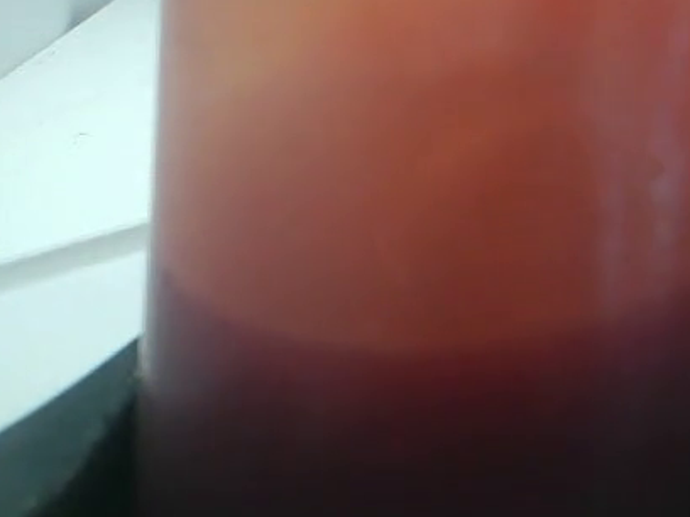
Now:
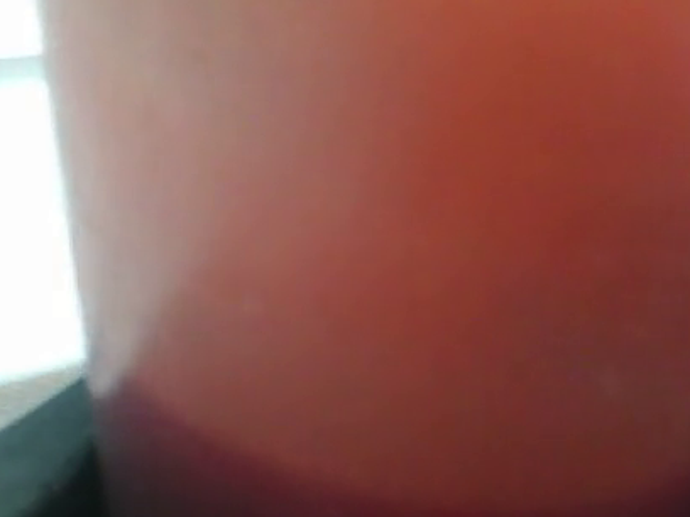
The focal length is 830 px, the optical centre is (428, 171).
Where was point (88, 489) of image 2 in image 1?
on the gripper
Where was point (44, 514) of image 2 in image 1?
on the gripper
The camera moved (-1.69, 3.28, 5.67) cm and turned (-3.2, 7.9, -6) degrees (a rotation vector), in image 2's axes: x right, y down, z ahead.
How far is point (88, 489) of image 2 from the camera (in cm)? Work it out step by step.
In image 1: it moves with the camera, so can't triangulate
Depth by eye ~ 8.0 cm
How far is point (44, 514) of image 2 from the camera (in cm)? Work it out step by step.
In image 1: it moves with the camera, so can't triangulate
Depth by eye ~ 7.2 cm
